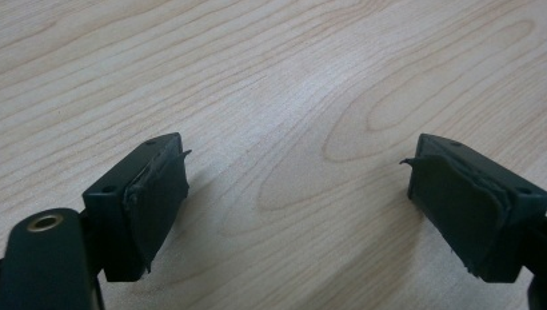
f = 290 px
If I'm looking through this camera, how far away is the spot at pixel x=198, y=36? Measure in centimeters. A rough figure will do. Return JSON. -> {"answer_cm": 15}
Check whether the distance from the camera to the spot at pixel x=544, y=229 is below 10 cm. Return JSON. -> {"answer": true}
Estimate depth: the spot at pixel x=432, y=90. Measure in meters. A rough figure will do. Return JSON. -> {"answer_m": 0.13}
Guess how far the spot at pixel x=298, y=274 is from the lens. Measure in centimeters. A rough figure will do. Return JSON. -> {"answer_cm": 10}
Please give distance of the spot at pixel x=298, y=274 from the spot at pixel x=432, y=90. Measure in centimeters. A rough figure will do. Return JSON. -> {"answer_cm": 10}
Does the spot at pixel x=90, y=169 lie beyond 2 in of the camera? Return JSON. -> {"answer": true}
